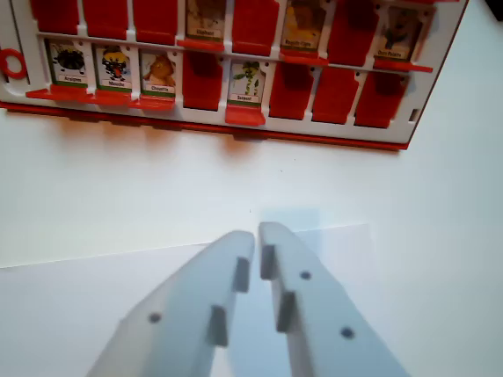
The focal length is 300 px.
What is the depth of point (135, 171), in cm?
22.9
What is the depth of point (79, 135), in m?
0.234
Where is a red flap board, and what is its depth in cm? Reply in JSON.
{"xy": [204, 126], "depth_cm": 23.4}
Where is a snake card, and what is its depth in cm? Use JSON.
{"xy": [246, 83], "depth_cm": 21.9}
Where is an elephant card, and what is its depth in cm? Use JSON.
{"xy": [207, 18], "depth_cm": 19.7}
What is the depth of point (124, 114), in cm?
23.4
